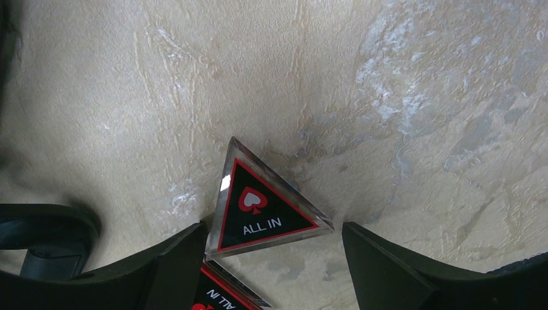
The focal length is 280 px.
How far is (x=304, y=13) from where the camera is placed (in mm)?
111

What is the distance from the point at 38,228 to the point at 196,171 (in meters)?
0.072

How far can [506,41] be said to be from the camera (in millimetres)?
117

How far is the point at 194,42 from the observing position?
0.115m

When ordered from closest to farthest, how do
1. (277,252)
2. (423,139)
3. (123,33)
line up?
(123,33)
(423,139)
(277,252)

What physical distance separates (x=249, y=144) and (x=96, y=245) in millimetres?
98

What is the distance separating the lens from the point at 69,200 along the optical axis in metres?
0.145

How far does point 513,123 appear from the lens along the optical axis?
0.432 ft

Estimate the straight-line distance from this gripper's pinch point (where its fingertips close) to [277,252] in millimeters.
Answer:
24

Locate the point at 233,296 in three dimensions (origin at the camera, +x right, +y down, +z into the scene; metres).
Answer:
(-0.027, 0.082, 0.166)

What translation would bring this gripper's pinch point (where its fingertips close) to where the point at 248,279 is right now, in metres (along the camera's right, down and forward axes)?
(-0.016, 0.038, 0.024)

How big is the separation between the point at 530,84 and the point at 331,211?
4.25 inches

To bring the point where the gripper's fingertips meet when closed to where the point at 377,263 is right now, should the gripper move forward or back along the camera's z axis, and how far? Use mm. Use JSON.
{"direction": "back", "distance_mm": 49}

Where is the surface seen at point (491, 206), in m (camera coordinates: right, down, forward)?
(0.116, 0.027, 0.151)

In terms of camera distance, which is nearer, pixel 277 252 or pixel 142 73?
pixel 142 73

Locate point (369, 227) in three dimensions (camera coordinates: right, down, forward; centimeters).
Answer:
(5.1, 3.8, 15.6)

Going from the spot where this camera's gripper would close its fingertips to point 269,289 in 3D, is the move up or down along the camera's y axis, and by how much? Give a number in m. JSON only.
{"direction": "down", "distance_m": 0.045}

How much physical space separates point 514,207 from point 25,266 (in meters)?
0.253

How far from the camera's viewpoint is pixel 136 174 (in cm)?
13.9

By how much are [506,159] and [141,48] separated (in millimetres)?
180

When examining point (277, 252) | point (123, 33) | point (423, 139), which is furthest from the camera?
point (277, 252)

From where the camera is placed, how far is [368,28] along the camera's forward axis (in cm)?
11.4

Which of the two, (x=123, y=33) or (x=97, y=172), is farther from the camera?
(x=97, y=172)

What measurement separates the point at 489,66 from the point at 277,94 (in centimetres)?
9.3

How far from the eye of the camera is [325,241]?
0.159 meters

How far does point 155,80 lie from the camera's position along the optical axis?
0.121 meters
